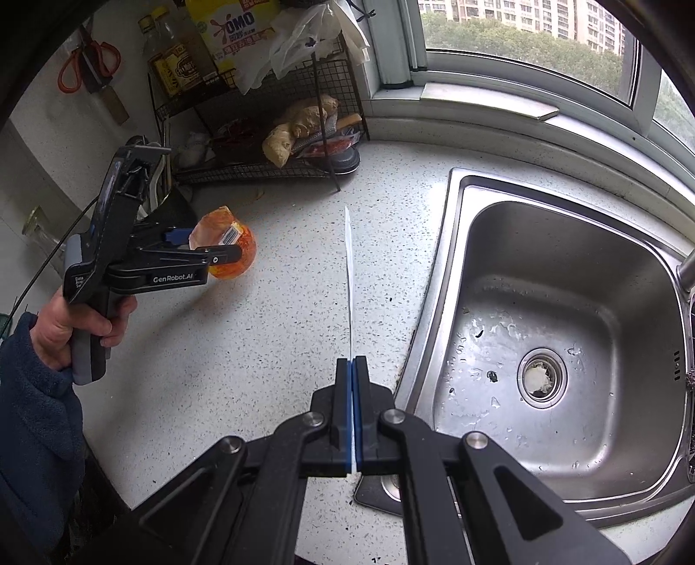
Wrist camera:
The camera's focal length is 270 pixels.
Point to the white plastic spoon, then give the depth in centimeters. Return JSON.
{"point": null, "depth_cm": null}

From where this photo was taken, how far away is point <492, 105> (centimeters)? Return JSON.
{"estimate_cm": 28.1}

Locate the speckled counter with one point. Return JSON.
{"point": [269, 348]}

